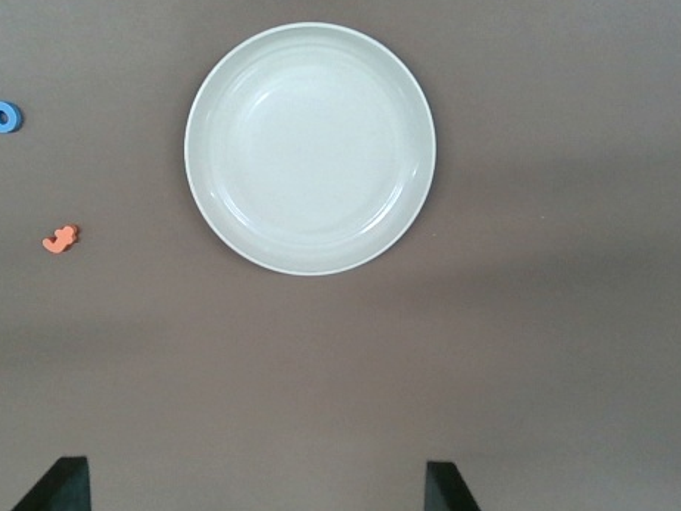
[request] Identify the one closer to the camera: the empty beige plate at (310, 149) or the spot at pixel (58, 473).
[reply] spot at pixel (58, 473)
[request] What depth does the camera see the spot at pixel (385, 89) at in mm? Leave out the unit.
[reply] 452
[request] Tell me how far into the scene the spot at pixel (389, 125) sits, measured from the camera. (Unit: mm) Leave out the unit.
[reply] 464
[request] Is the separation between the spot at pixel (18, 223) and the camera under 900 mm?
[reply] yes
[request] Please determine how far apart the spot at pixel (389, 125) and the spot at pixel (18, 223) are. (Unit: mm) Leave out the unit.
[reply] 329
